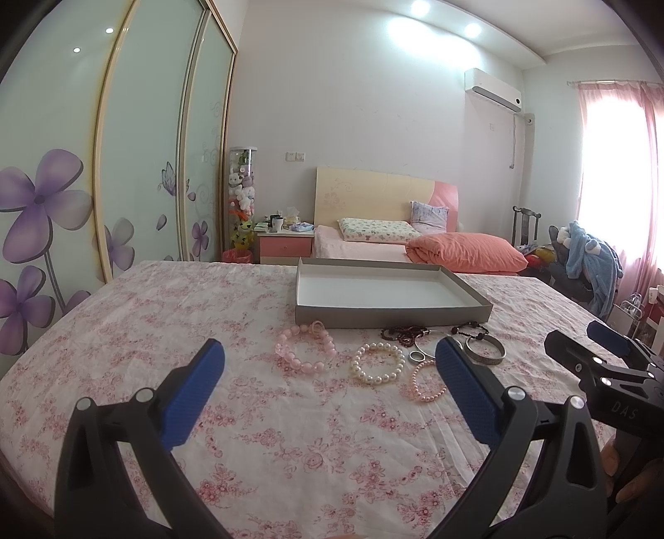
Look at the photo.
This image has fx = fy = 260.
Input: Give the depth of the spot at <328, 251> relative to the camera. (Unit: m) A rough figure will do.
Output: That's 1.7 m.
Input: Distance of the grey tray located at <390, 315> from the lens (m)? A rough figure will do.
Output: Somewhere near 0.3 m.
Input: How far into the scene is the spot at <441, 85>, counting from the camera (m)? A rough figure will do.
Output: The camera is 2.0 m from the spot at <441, 85>.
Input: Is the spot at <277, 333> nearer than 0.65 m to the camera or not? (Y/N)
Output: Y.
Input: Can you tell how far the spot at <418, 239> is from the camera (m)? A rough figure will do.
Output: Around 1.6 m.
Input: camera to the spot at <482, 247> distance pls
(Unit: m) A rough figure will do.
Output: 1.3 m from the camera.
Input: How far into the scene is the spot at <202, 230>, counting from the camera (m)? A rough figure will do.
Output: The spot at <202, 230> sits about 1.8 m away.
